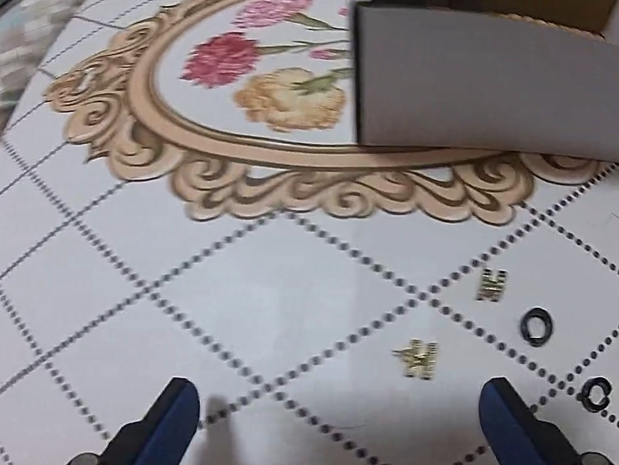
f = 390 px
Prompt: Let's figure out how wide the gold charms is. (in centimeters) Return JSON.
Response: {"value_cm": 1.5}

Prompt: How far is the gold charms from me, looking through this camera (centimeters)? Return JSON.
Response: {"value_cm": 13.1}

